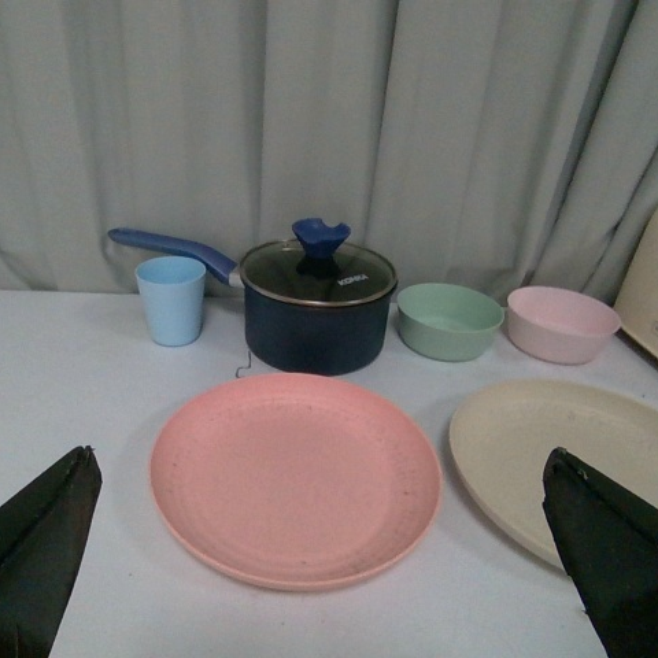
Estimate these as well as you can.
From the end effector fingertips to the pink plate at (295,480) it is 0.358 meters.
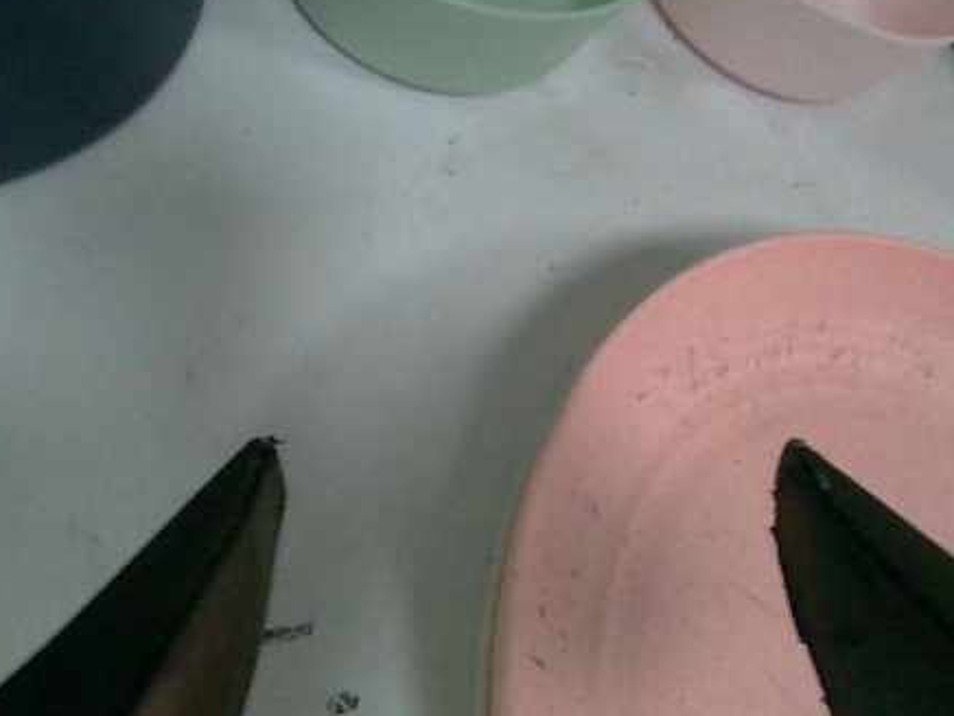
From the end effector fingertips to the pink plate at (948,386) it is 0.189 meters.
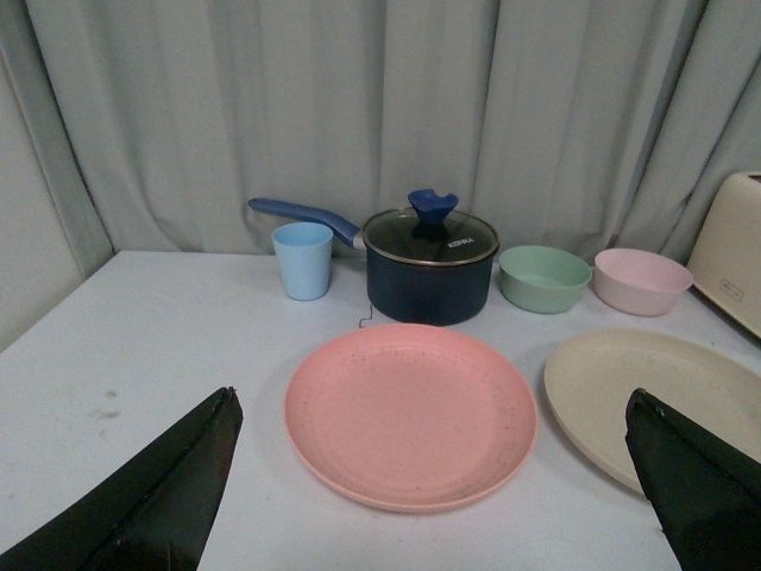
From the end effector fingertips to the pink plate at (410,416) it is 0.358 meters.
